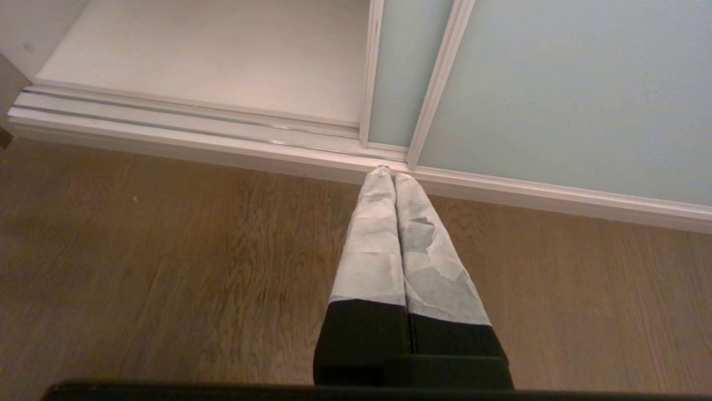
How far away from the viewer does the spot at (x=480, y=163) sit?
It's about 682 millimetres away.
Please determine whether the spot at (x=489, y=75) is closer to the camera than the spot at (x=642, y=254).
yes
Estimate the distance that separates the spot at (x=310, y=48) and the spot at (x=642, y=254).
Approximately 875 millimetres.
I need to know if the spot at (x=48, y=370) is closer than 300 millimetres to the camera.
no
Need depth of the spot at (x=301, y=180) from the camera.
The depth is 784 millimetres.
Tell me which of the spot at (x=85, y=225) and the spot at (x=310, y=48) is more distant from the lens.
The farther one is the spot at (x=310, y=48).
